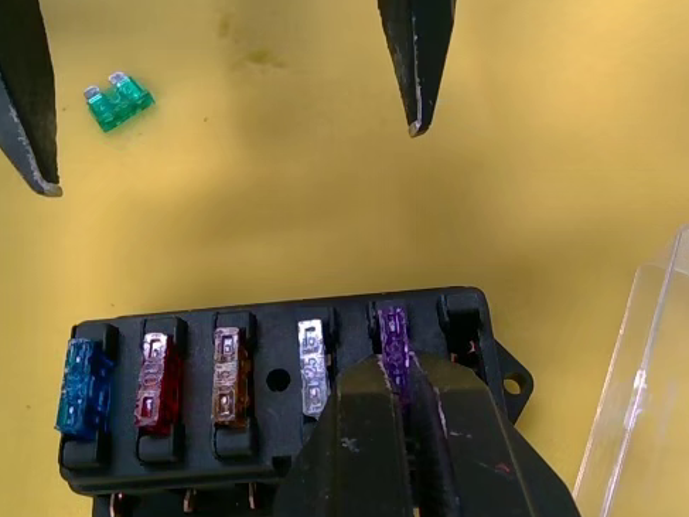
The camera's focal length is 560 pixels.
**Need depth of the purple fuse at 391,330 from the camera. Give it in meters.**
0.107 m

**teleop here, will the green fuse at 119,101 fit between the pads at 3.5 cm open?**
yes

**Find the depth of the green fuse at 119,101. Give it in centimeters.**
16.3 cm

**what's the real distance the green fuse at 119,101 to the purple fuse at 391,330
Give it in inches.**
4.6 in

